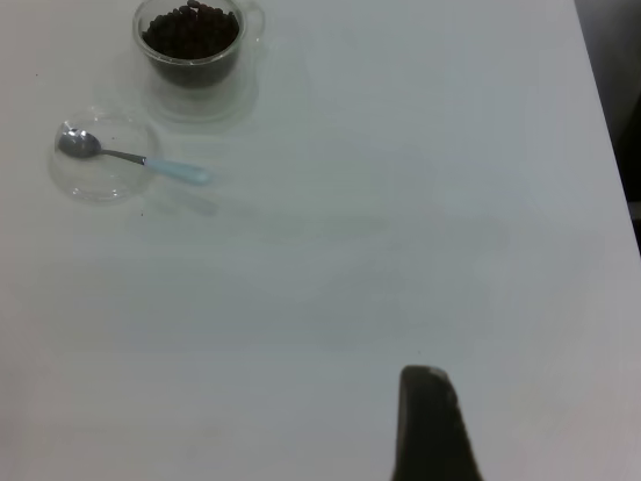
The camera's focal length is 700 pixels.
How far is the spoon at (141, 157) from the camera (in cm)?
56.6
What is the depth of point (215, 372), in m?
0.477
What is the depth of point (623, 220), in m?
0.551
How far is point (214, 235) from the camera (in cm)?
53.4
